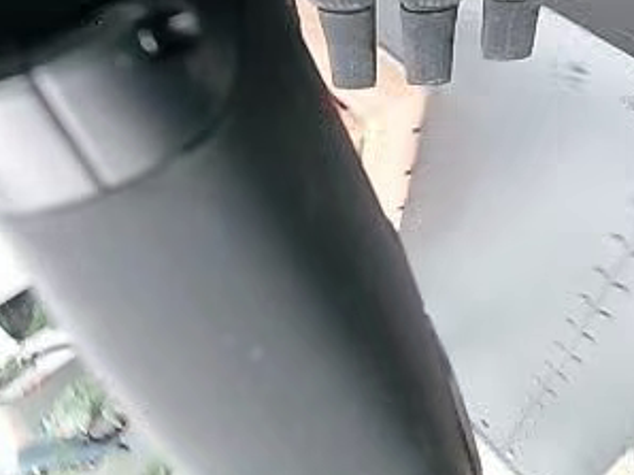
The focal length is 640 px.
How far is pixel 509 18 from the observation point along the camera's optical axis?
0.462ft

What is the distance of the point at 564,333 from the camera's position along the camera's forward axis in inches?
21.82

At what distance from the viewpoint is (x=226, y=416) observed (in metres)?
0.085

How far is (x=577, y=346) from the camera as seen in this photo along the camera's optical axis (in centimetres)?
55.0

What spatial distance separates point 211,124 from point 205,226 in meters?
0.011

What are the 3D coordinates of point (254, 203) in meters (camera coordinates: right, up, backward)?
(-0.007, 0.004, -0.067)

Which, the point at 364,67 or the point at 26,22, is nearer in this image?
the point at 26,22

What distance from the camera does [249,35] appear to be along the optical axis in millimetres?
63

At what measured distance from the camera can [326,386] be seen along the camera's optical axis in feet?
0.280

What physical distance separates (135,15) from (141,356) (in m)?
0.040

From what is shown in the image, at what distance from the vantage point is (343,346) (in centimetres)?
8.3

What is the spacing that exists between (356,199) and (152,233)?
27 mm

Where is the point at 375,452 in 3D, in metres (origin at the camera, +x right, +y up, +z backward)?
(0.009, -0.030, -0.097)

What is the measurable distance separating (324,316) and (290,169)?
0.020 metres

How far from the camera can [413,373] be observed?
0.096m

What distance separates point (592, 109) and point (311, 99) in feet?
1.218

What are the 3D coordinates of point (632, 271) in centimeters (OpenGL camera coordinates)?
(22.1, -2.3, -44.4)

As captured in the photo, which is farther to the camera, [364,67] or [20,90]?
[364,67]

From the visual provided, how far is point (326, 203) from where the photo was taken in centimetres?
7.5
